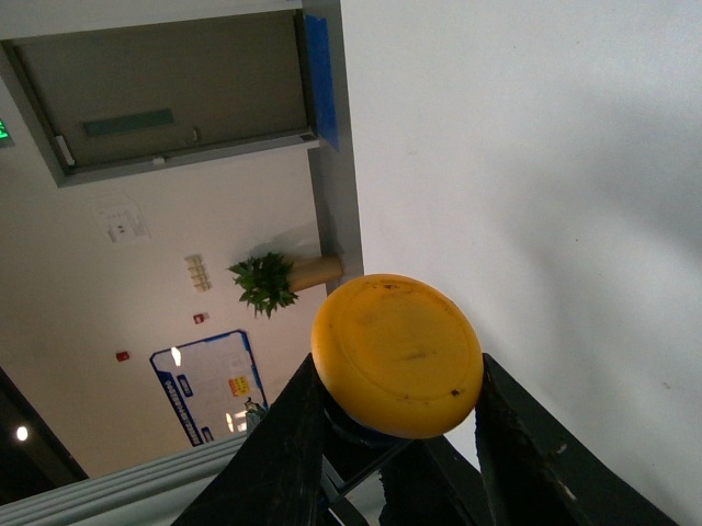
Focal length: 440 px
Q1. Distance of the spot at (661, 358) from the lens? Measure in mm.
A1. That's 145mm.

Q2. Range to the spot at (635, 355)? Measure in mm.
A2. Depth: 155mm.

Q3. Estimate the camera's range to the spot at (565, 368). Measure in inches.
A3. Maybe 7.6in.

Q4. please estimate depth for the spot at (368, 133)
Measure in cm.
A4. I'd estimate 35.9cm.

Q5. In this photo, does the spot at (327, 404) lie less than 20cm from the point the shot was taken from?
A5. Yes.

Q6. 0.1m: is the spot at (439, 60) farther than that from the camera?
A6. Yes.

